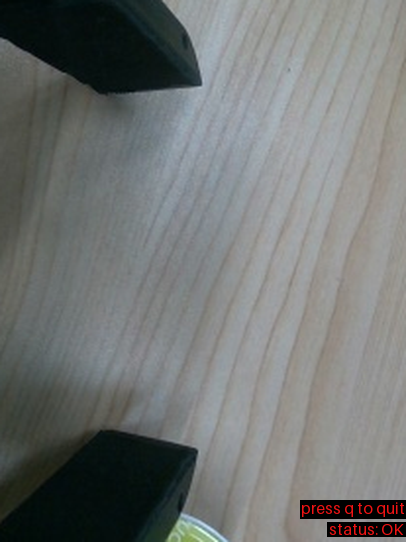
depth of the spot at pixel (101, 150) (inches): 4
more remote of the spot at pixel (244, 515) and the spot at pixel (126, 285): spot at pixel (244, 515)
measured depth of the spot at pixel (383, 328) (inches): 6
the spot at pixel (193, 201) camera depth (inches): 4
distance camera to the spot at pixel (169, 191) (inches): 4
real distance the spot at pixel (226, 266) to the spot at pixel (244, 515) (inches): 3
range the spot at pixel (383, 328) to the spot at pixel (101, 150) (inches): 4
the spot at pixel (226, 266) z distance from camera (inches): 5
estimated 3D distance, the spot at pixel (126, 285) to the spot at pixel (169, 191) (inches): 1
